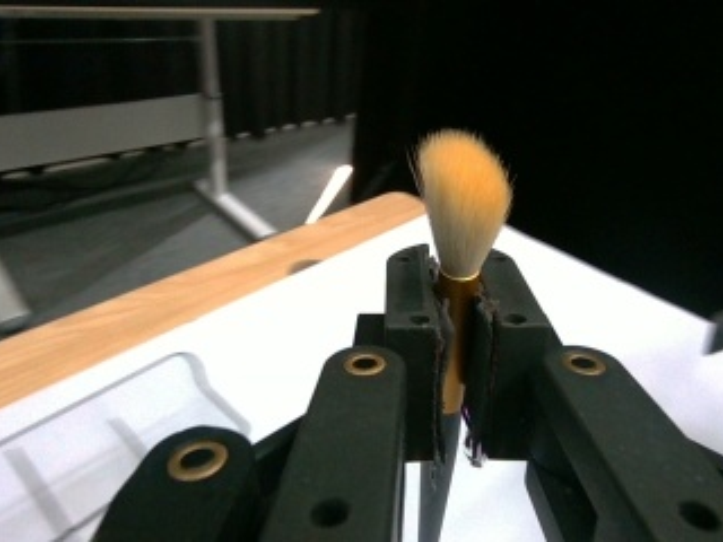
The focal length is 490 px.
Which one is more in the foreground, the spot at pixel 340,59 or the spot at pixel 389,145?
spot at pixel 389,145

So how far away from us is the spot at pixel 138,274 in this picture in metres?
1.52

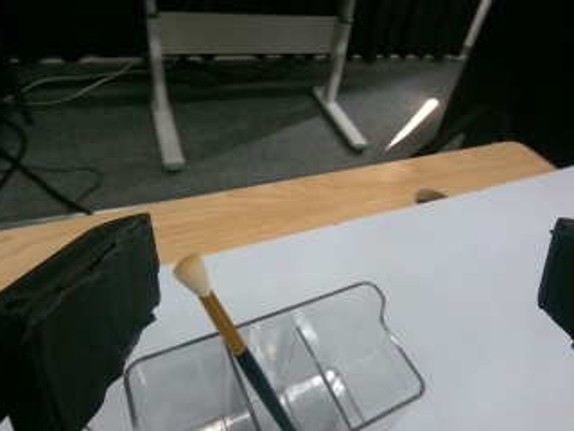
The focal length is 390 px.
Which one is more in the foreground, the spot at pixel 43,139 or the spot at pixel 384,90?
spot at pixel 43,139

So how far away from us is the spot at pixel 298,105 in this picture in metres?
1.82

